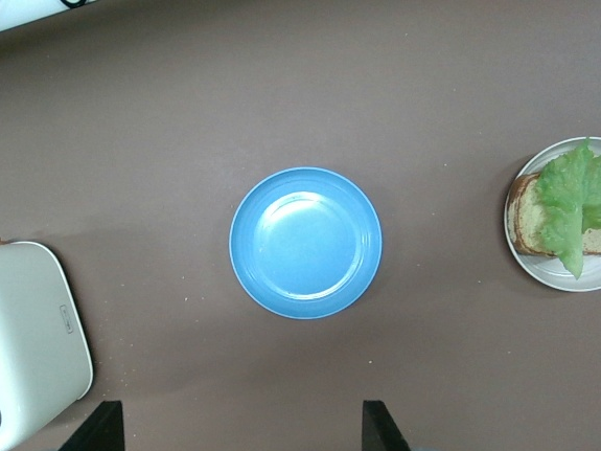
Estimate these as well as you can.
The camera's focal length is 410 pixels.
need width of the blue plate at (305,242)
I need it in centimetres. ~20.1 cm
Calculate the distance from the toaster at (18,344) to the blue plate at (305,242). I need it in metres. ~0.353 m
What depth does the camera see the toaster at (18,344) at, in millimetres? ~425 mm
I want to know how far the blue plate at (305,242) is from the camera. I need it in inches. ~21.3 in
